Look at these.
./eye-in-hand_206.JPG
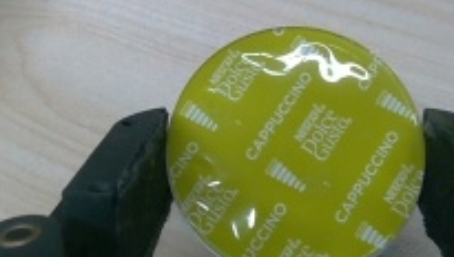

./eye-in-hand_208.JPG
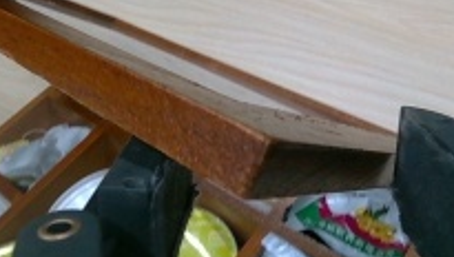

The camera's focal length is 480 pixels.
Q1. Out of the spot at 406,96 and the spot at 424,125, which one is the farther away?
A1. The spot at 406,96.

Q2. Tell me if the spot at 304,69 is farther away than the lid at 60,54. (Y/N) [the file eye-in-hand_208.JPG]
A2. Y.

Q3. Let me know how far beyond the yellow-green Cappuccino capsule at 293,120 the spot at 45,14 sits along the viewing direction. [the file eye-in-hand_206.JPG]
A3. Approximately 7.5 cm.

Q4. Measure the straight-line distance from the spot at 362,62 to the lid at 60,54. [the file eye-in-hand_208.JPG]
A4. Approximately 30.2 cm.

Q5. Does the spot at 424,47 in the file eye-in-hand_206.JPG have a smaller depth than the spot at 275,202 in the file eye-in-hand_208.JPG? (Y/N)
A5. Y.

